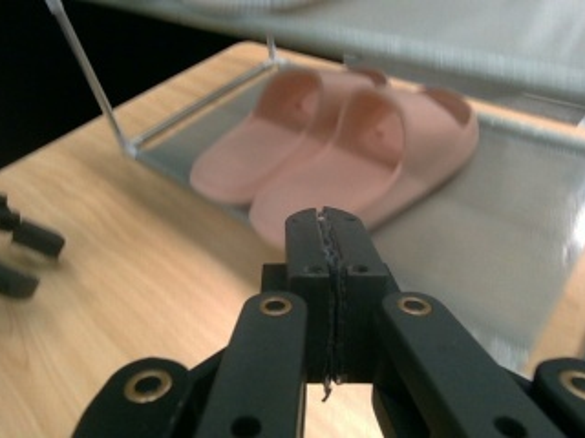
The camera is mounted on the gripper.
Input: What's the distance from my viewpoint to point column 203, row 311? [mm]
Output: 308 mm.
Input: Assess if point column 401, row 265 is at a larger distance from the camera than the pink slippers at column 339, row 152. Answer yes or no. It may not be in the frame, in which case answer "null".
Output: no
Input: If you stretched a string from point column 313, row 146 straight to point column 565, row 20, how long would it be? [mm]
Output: Approximately 240 mm.
